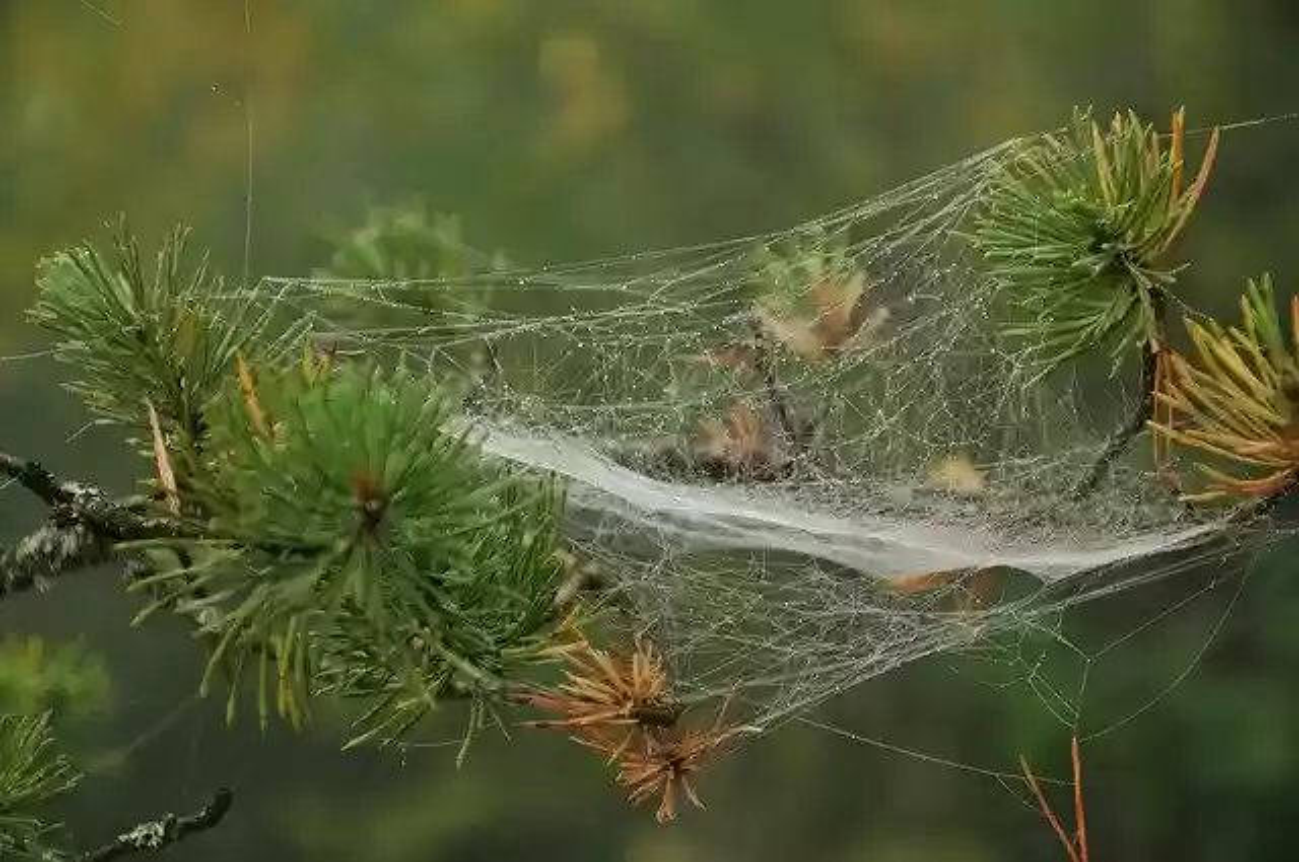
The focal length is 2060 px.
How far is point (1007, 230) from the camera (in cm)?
33.1
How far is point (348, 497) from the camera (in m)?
0.26
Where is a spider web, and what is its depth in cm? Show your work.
Pixel: (800, 441)
Opposite edges: (256, 295), (1255, 546)
Size in pixels = √((1255 − 256)² + (546 − 295)²) = 1030 px
Physical size ≈ 21.0 cm
Depth = focal length × physical size / size in pixels = 2060 × 21.0 / 1030 = 42.0 cm
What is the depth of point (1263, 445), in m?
0.28
